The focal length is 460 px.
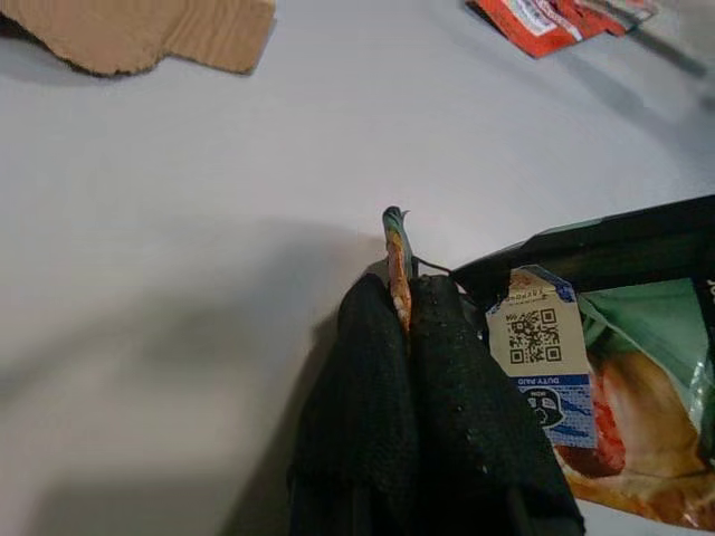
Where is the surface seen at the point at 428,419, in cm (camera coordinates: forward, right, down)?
(6.1, 1.0, 2.1)

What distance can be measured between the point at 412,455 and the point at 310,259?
6.4 centimetres

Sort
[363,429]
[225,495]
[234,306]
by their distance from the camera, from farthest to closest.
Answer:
[234,306], [225,495], [363,429]

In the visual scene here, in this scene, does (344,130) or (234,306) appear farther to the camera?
(344,130)

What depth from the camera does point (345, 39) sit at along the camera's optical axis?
17.2cm

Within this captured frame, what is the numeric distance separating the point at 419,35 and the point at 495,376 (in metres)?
0.168

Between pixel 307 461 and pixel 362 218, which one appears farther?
pixel 362 218

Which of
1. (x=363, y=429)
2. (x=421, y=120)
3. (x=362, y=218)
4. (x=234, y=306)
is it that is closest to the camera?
(x=363, y=429)

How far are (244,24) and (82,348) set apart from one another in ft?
0.409

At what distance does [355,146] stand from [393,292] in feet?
0.215

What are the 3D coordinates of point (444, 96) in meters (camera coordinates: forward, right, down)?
(0.168, 0.034, -0.065)

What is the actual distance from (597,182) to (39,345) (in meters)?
0.174

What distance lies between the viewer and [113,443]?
0.265 feet

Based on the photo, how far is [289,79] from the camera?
0.151 meters

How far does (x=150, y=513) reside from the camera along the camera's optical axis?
0.253 feet

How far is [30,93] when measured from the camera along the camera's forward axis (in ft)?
0.394

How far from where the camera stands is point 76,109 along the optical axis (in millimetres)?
121

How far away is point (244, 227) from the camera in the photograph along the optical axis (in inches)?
4.47

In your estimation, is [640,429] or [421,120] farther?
[421,120]

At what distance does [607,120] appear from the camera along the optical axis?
0.189 m

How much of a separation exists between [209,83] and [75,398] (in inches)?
3.95

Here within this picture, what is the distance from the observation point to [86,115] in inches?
4.75

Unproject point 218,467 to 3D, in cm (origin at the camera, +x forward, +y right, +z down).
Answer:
(8.3, -2.5, 3.7)
